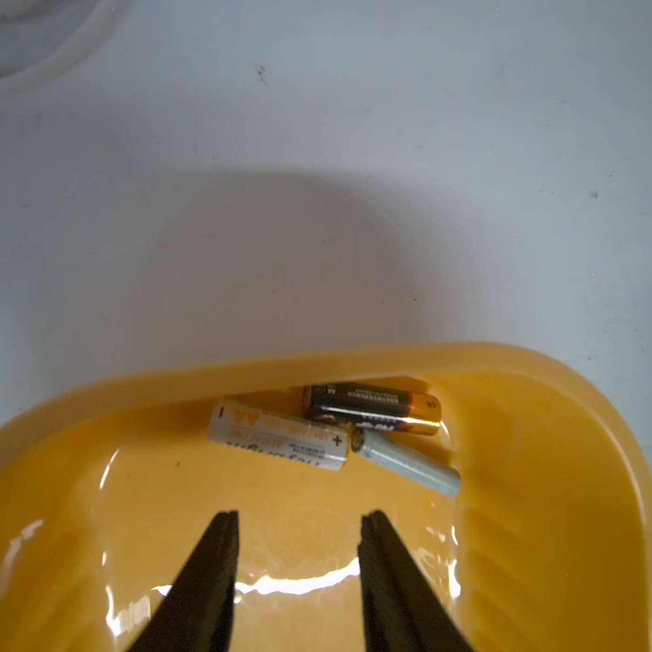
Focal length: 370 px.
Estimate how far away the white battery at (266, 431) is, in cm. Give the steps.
True span ~ 4.8 cm
Opposite edges: (211, 418), (347, 451)
Span in pixels = sqrt((347 - 211)**2 + (451 - 418)**2) = 140 px
Depth = focal length * true span / span in pixels = 370 * 4.8 / 140 = 12.7 cm
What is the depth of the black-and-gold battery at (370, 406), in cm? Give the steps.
True span ~ 5.2 cm
Opposite edges: (303, 396), (441, 418)
Span in pixels = sqrt((441 - 303)**2 + (418 - 396)**2) = 140 px
Depth = focal length * true span / span in pixels = 370 * 5.2 / 140 = 13.7 cm
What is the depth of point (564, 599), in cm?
10.9
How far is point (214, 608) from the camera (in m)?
0.071
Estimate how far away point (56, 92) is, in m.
0.122
